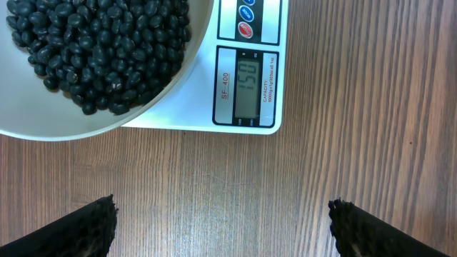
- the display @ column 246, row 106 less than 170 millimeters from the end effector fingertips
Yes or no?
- yes
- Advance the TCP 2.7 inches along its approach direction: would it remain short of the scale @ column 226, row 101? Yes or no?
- yes
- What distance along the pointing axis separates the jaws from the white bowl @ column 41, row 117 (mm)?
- 62 millimeters
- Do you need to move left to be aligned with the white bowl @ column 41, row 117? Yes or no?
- yes
